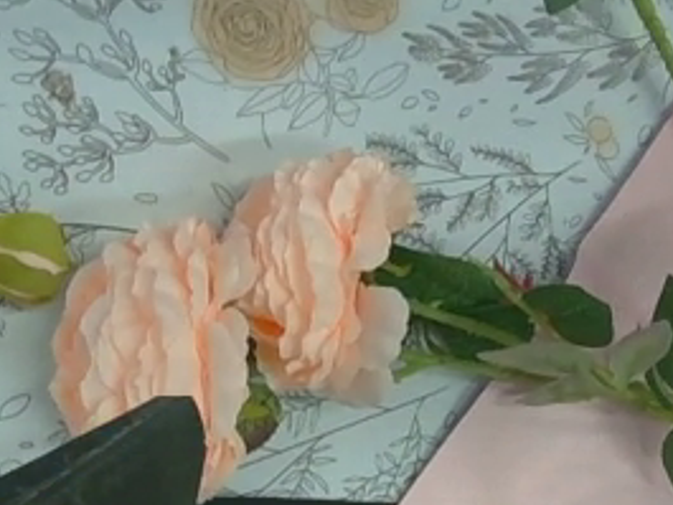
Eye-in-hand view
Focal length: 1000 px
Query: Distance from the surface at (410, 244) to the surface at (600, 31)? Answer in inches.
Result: 4.6 inches
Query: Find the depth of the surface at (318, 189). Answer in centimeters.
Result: 29.4 centimeters
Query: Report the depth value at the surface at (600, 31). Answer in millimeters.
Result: 384 millimeters
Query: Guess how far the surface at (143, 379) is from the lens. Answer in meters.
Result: 0.275 meters
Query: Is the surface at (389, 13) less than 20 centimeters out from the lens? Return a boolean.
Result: False
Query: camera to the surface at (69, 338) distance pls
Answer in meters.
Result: 0.287 meters
